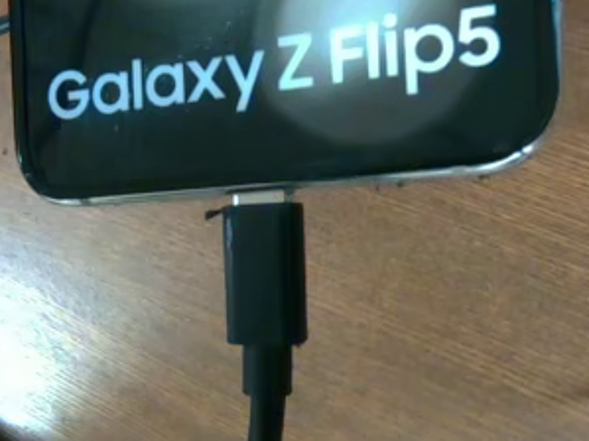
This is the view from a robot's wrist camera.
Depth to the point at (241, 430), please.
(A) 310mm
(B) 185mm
(A) 310mm
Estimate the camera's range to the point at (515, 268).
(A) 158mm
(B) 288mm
(B) 288mm
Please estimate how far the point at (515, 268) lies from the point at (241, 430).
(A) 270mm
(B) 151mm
(B) 151mm
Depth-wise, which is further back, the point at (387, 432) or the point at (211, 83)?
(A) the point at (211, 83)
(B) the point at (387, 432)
(B) the point at (387, 432)
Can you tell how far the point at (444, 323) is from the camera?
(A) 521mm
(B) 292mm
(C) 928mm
(B) 292mm
